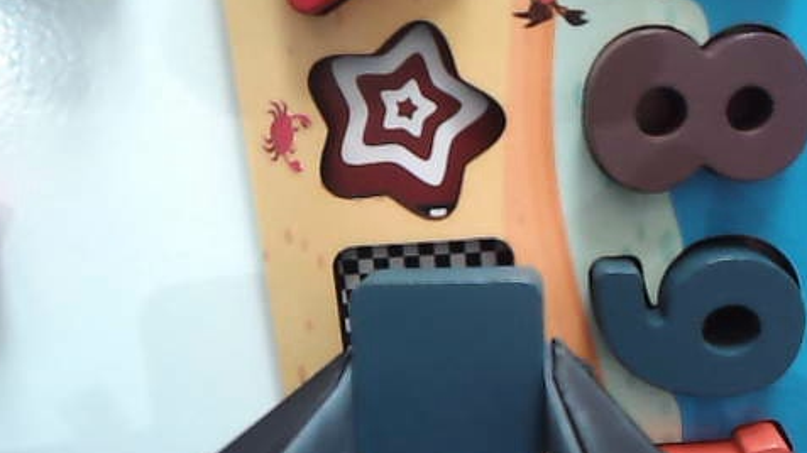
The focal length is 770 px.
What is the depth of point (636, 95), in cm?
13.0
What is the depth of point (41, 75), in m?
0.132
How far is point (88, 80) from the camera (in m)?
0.134
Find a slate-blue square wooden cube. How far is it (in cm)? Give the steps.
Location: (447, 340)
Opposite edges: (352, 369), (543, 365)
Apparent span = sqrt((543 - 352)**2 + (369 - 365)**2) = 191 px
Physical span ~ 3.1 cm
Depth = focal length * physical span / apparent span = 770 * 3.1 / 191 = 12.5 cm
